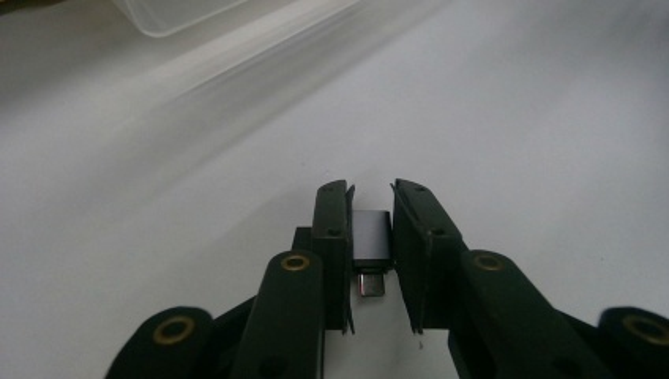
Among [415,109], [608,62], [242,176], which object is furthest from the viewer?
[608,62]

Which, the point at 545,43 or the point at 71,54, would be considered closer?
the point at 71,54

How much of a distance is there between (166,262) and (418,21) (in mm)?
156

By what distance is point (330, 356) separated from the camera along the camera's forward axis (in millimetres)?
99

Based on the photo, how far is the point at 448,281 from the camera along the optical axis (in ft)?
0.226

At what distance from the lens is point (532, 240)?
122 millimetres

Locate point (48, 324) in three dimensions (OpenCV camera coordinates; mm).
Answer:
(-80, 38, 95)

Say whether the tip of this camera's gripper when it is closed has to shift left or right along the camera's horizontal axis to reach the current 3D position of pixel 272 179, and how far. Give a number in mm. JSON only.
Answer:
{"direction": "left", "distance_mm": 32}

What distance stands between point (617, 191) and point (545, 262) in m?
0.049

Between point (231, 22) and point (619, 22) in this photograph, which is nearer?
point (231, 22)

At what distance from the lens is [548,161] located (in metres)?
0.138

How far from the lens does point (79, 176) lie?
11.6 cm

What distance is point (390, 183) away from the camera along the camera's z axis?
0.410 ft

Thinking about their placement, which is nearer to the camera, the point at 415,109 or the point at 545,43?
the point at 415,109

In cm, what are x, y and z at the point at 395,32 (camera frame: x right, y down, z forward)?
(2.9, -7.6, 16.5)

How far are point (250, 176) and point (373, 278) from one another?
0.058 meters

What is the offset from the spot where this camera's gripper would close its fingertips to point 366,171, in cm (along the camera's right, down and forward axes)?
(0.2, -1.4, 1.5)

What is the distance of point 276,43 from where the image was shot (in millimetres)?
154

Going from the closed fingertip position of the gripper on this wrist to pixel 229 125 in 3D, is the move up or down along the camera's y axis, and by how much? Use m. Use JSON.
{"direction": "up", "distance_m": 0.032}

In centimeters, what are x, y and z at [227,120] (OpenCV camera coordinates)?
(-4.1, -2.7, 13.2)

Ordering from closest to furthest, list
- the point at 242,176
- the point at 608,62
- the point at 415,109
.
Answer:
the point at 242,176 < the point at 415,109 < the point at 608,62

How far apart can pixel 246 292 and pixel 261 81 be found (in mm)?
86

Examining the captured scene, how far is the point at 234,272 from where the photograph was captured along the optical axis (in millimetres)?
107

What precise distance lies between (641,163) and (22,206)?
9.12 inches

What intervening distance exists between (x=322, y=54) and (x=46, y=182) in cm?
11.5

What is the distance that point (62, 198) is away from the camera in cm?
11.2

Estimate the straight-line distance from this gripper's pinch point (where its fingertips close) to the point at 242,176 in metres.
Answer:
0.045
